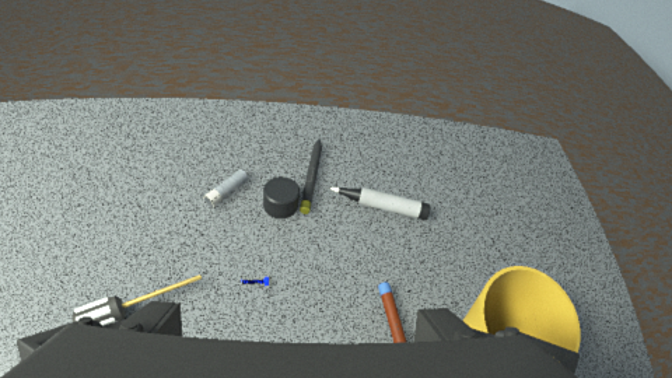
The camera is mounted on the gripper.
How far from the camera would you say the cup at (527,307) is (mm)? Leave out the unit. 280
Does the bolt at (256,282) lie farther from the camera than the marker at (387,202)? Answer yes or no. no
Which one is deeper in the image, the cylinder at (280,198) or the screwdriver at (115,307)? cylinder
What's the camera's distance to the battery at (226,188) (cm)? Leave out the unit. 38
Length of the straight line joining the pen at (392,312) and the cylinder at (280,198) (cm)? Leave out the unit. 15
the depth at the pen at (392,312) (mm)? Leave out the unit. 323
